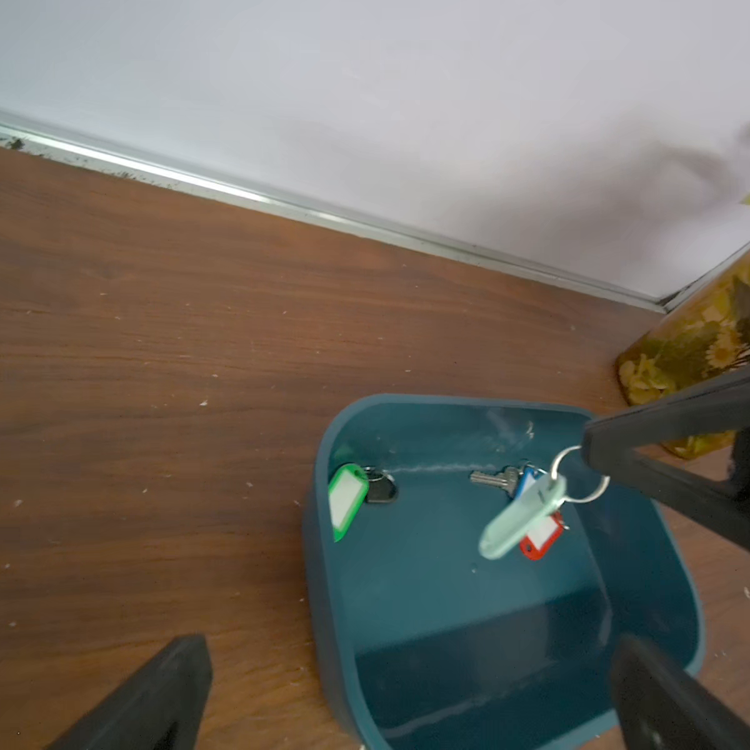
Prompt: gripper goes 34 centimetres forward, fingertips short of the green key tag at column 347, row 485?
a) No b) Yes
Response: a) No

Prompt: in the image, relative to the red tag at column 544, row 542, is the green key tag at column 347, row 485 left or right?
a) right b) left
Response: b) left

